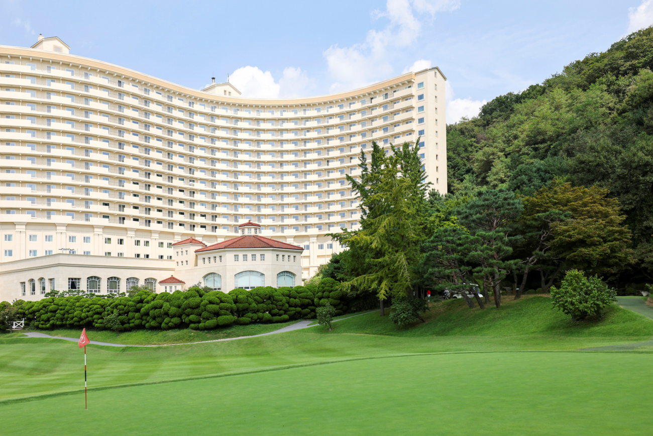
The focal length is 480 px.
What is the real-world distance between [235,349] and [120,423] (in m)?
26.6

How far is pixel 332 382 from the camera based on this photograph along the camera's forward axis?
1379cm

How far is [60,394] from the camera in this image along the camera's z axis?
14.1 metres

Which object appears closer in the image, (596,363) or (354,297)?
(596,363)

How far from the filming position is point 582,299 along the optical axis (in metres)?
26.3

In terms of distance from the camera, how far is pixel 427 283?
124 ft

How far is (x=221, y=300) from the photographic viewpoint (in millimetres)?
46719

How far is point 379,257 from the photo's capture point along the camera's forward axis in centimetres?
4175

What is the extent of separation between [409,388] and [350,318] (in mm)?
36246

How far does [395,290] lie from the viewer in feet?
126

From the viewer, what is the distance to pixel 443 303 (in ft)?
141

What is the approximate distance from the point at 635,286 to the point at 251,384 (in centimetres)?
4141

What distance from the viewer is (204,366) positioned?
23.6 m

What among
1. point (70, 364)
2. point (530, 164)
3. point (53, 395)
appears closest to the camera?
point (53, 395)

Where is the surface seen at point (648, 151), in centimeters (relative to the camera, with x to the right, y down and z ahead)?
(2704, -558, 4022)

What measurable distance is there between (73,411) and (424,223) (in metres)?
33.9

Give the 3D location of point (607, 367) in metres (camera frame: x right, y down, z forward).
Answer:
(7.70, 4.09, 13.12)

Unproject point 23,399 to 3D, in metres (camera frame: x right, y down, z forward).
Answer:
(-8.53, 5.10, 13.51)

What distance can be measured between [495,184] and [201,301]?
49.9 m

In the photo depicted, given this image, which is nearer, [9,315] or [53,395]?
[53,395]

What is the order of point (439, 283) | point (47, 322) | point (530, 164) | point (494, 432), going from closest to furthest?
point (494, 432), point (439, 283), point (47, 322), point (530, 164)

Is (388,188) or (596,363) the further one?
(388,188)

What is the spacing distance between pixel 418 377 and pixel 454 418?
534cm
